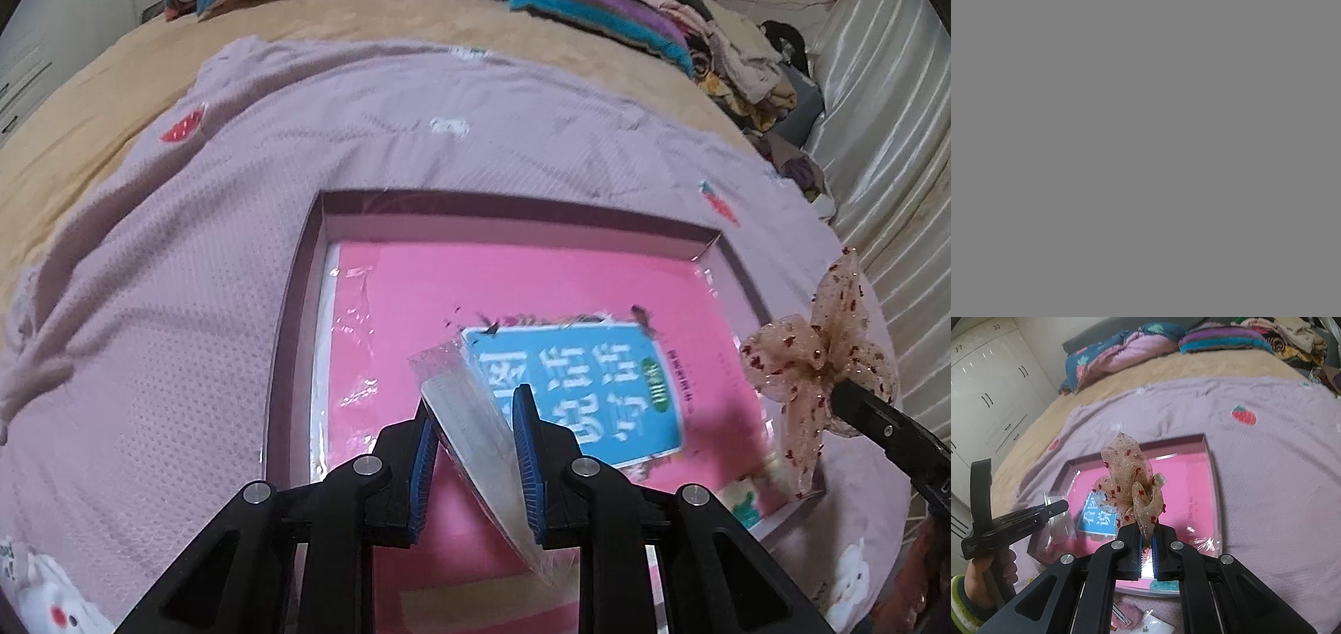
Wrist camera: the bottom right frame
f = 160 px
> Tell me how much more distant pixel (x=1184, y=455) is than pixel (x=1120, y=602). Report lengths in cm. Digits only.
11.6
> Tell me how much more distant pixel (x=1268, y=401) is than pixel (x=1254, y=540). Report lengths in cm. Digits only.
12.8
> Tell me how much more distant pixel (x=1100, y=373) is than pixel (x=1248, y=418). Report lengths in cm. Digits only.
76.6
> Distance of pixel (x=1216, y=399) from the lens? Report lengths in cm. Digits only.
34.3
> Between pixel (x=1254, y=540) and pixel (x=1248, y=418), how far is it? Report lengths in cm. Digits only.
24.2
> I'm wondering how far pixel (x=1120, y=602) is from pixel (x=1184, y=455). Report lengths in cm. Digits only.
25.0
